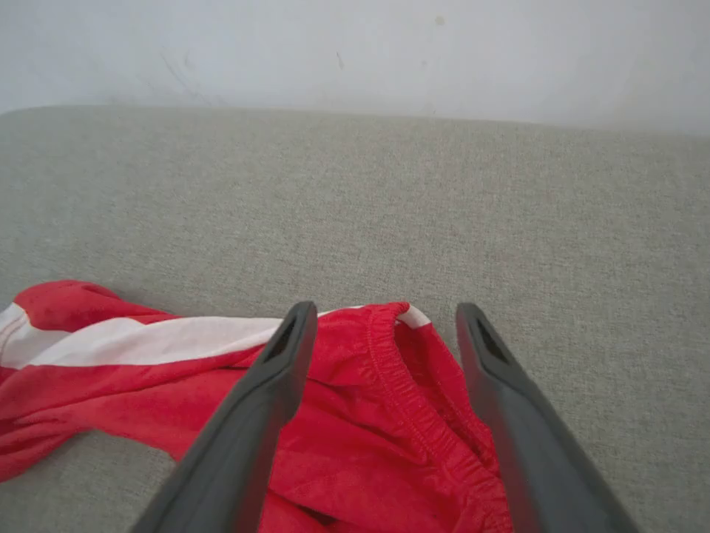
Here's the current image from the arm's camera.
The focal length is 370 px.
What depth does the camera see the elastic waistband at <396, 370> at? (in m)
Roughly 0.181 m.

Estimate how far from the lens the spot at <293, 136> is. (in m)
It's about 0.370 m away.

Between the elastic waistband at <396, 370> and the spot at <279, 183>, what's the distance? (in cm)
approx 20.5 cm

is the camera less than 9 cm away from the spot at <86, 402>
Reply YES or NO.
NO.

